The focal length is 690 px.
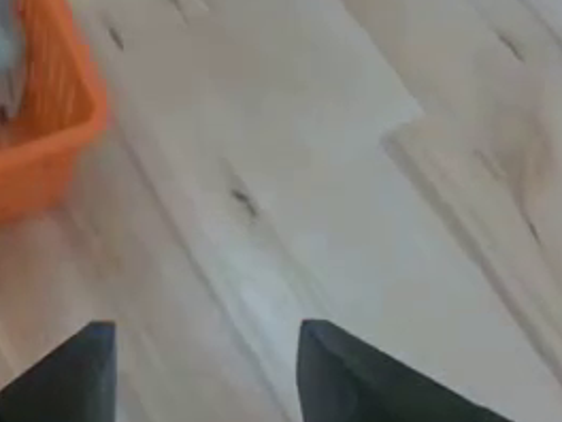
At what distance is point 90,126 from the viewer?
6.32 inches

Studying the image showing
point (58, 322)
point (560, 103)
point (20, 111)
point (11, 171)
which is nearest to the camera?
point (11, 171)

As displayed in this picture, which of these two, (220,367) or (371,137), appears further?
(371,137)

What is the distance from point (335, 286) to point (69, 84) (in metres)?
0.10

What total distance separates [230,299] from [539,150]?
12.0 centimetres

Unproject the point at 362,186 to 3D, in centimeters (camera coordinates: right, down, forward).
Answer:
(2.5, -0.8, 23.6)

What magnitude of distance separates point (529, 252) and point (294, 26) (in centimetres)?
11.0

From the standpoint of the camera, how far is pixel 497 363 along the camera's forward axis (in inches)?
8.74

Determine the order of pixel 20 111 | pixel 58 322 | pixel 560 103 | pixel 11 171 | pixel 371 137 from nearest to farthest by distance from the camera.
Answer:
pixel 11 171
pixel 58 322
pixel 20 111
pixel 371 137
pixel 560 103

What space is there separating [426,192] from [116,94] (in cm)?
10.8

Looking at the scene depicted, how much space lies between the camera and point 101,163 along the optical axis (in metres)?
0.22

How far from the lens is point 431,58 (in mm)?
262

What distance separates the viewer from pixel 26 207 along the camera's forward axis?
7.86 inches

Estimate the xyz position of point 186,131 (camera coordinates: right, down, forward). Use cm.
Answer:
(-3.2, -2.7, 23.1)

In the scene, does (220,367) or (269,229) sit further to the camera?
(269,229)

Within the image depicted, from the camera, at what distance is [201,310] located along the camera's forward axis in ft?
0.68

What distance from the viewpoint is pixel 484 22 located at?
27.3 centimetres

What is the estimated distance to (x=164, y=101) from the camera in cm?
23.4

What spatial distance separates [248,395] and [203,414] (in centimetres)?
1.4

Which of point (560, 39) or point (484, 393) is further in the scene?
point (560, 39)

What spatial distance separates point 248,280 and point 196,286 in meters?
0.02

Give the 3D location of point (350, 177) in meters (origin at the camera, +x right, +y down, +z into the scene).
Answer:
(0.021, -0.011, 0.236)

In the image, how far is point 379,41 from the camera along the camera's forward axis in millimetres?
261
